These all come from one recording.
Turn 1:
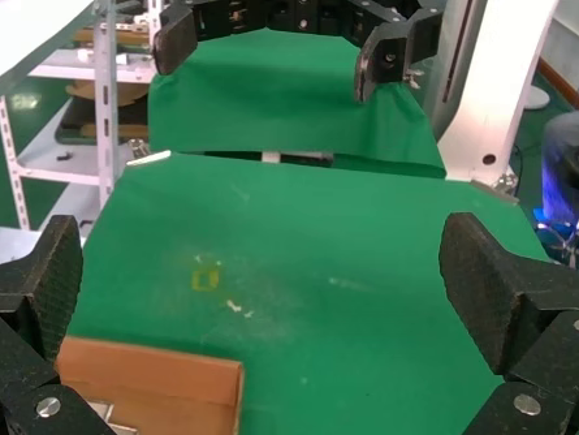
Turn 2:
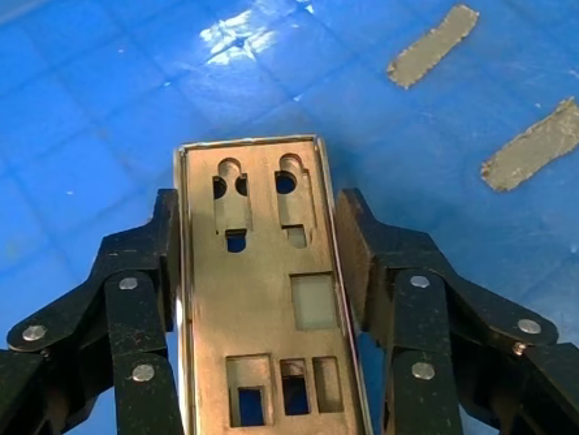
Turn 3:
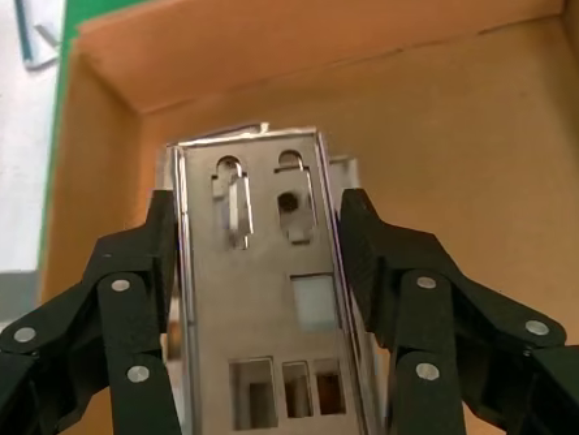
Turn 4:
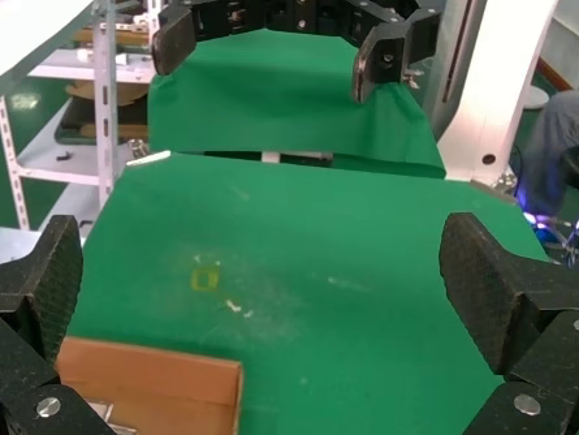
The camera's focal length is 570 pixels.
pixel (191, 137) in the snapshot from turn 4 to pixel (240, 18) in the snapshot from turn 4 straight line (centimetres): 114.2
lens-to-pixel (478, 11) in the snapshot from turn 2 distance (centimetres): 23.1
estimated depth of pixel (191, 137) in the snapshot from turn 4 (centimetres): 144.9
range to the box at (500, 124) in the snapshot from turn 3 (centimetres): 20.4
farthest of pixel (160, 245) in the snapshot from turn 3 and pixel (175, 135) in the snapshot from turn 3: pixel (175, 135) in the snapshot from turn 3
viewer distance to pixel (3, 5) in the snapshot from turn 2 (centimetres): 20.6
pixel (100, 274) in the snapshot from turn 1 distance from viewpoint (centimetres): 65.2
